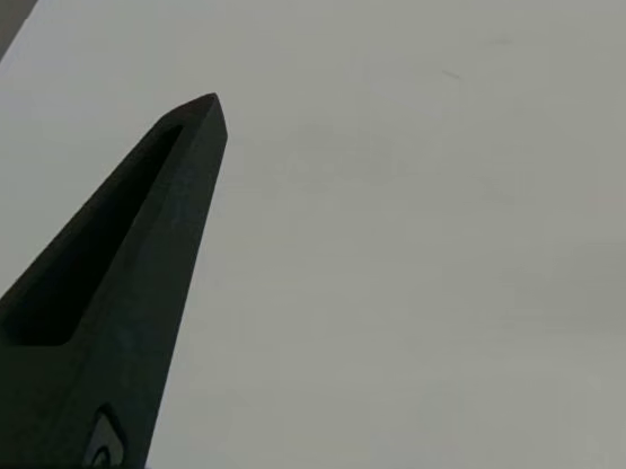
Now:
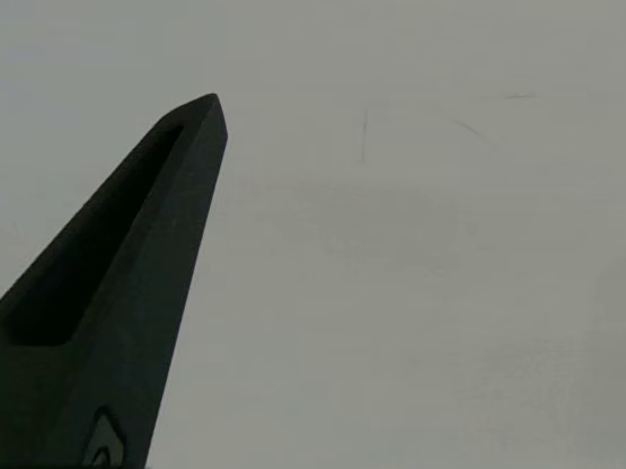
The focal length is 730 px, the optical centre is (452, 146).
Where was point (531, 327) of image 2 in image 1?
[517, 238]
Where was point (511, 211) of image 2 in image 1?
[496, 146]
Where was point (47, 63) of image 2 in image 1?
[92, 58]
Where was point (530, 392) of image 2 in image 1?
[518, 288]
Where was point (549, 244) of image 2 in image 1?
[529, 170]
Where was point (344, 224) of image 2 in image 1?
[359, 171]
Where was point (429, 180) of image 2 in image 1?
[426, 127]
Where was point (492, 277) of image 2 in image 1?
[483, 202]
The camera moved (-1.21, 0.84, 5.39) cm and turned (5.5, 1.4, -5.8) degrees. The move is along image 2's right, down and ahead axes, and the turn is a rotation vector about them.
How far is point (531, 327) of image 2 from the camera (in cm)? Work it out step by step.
Match in image 1: (517, 238)
Lens distortion: small
Corrected for the turn = (517, 238) rotated by (-5.5, -1.4, 5.8) degrees = (487, 315)
Parallax in x = 487 - 531 = -44 px
Pixels from centre = 487 - 452 = 35 px
Depth = (focal length × move right - pixels from centre × move ahead) / parallax = (730 × (-1.21) - 35 × 5.39) / (-44) = (-883.3 - 188.65) / (-44) = -1071.95 / (-44) = 24.4 cm
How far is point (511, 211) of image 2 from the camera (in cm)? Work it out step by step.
Match in image 1: (496, 146)
Lens distortion: small
Corrected for the turn = (496, 146) rotated by (-5.5, -1.4, 5.8) degrees = (475, 220)
Parallax in x = 475 - 511 = -36 px
Pixels from centre = 475 - 452 = 23 px
Depth = (focal length × move right - pixels from centre × move ahead) / parallax = (730 × (-1.21) - 23 × 5.39) / (-36) = (-883.3 - 123.97) / (-36) = -1007.27 / (-36) = 28.0 cm
